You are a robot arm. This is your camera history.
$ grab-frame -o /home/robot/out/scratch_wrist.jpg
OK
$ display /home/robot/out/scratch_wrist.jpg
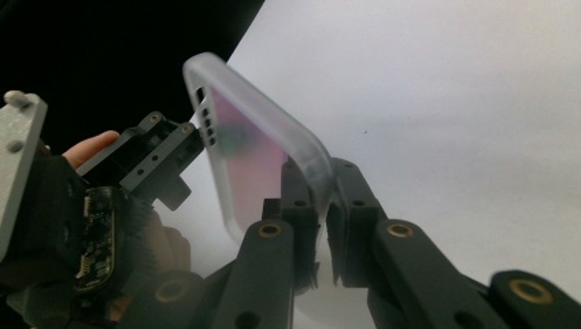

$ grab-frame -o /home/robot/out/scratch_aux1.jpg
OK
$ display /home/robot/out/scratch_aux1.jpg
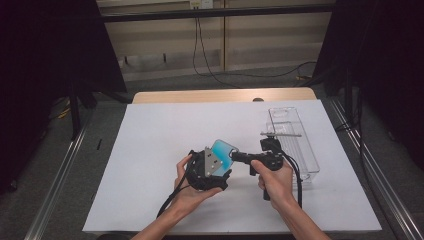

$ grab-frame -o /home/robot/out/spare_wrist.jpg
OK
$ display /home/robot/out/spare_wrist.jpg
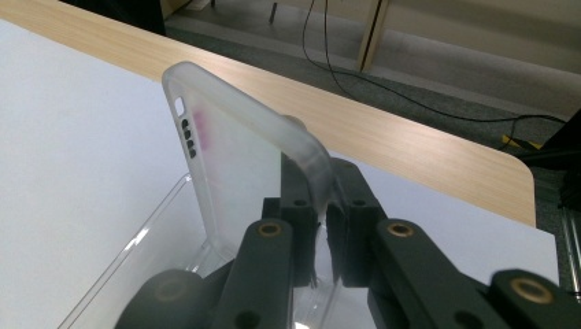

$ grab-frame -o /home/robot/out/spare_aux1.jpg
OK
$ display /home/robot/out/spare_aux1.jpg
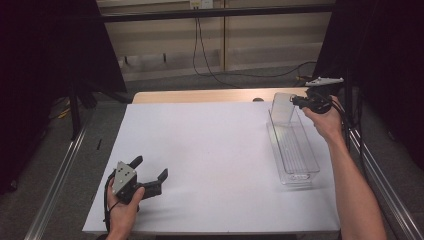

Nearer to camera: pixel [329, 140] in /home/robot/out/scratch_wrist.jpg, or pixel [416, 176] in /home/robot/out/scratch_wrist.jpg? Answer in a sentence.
Between pixel [329, 140] in /home/robot/out/scratch_wrist.jpg and pixel [416, 176] in /home/robot/out/scratch_wrist.jpg, the one that comes first in depth is pixel [416, 176] in /home/robot/out/scratch_wrist.jpg.

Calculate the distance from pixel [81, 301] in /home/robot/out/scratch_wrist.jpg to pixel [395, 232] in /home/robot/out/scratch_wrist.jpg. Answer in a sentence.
The real-world distance between pixel [81, 301] in /home/robot/out/scratch_wrist.jpg and pixel [395, 232] in /home/robot/out/scratch_wrist.jpg is approximately 13.0 cm.

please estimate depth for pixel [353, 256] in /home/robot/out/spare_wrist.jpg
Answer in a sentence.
Looking through the camera, pixel [353, 256] in /home/robot/out/spare_wrist.jpg is about 7.5 cm away.

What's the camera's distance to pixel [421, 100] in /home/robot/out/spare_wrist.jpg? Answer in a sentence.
Along the camera's viewing axis, pixel [421, 100] in /home/robot/out/spare_wrist.jpg is 140.6 cm out.

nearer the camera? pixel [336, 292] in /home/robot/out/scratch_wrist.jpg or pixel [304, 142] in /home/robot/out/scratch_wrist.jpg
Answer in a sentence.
Comparing pixel [336, 292] in /home/robot/out/scratch_wrist.jpg with pixel [304, 142] in /home/robot/out/scratch_wrist.jpg, the nearer to the camera is pixel [304, 142] in /home/robot/out/scratch_wrist.jpg.

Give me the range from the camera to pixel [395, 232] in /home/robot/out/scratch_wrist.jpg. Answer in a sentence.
The depth of pixel [395, 232] in /home/robot/out/scratch_wrist.jpg is 7.0 cm.

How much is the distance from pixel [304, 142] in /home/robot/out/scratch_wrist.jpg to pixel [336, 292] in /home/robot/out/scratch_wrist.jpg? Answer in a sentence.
Measured in 3D, the distance from pixel [304, 142] in /home/robot/out/scratch_wrist.jpg to pixel [336, 292] in /home/robot/out/scratch_wrist.jpg is 14.8 cm.

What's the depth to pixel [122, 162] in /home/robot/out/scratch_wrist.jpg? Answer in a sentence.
Pixel [122, 162] in /home/robot/out/scratch_wrist.jpg has a depth from the camera of 16.2 cm.

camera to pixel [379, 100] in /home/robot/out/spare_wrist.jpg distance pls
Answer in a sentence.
The scene depth at pixel [379, 100] in /home/robot/out/spare_wrist.jpg is 139.3 cm.

